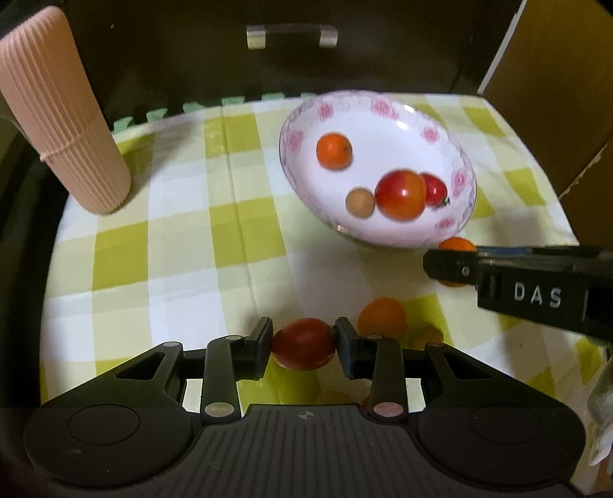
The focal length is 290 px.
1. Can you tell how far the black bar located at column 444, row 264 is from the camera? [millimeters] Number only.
154
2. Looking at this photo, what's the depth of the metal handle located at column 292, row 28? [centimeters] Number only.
21.6
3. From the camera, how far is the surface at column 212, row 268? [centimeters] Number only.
21.2
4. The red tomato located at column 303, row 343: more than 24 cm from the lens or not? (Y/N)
N.
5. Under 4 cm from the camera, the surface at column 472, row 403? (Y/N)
N.
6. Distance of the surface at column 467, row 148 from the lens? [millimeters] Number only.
291
